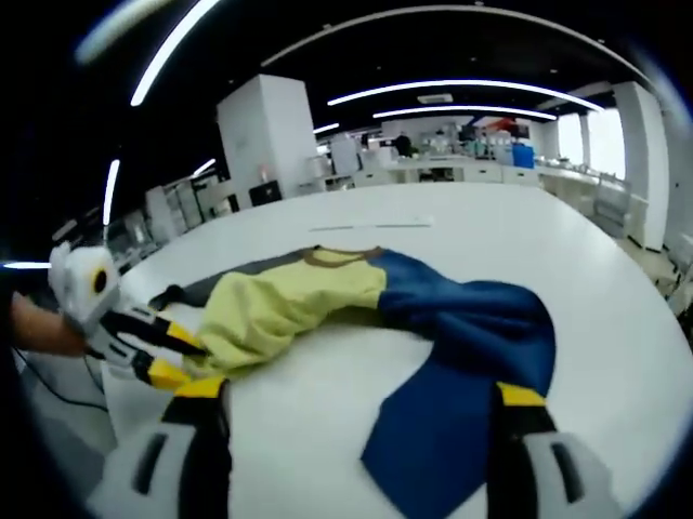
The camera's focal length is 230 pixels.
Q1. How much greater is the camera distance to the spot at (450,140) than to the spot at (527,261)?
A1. 4.656 m

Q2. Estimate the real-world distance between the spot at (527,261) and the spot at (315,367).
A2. 0.310 m

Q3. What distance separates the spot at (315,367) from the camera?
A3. 0.186 m

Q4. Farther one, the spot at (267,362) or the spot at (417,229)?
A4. the spot at (417,229)

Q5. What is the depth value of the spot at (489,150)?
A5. 4.135 m

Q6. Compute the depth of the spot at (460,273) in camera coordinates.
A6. 0.270 m

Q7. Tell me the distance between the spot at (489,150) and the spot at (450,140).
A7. 1.225 m

